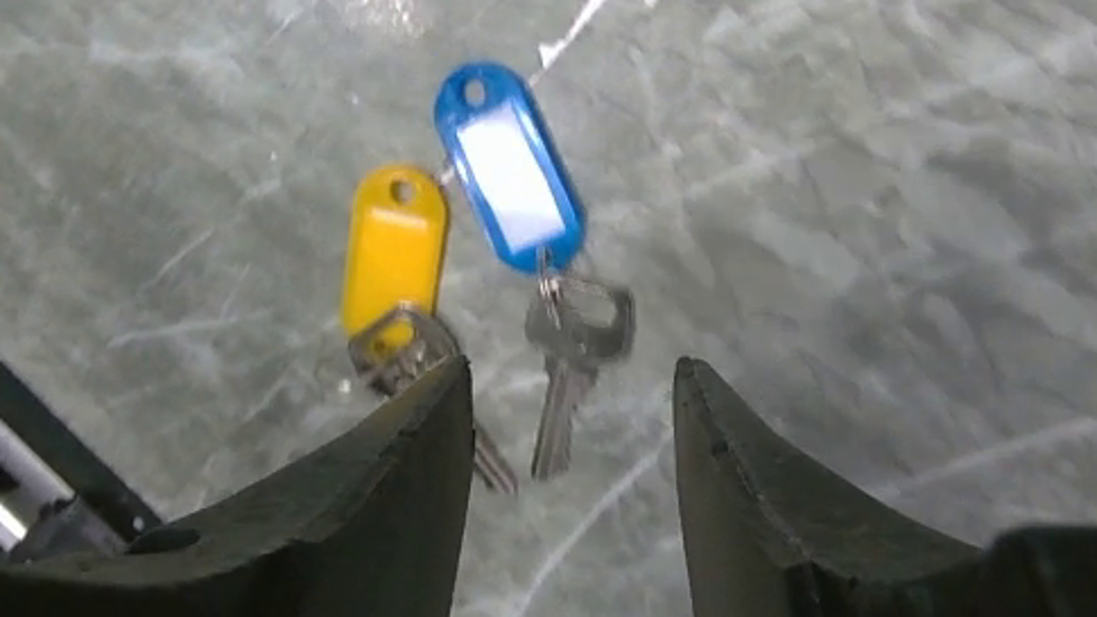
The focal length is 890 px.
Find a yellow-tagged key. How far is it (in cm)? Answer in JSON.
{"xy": [396, 247], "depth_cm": 20.5}
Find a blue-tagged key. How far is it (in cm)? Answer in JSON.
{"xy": [507, 168], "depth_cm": 19.7}
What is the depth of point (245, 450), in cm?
23.4
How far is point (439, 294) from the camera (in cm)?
21.0
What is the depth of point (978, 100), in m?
0.174
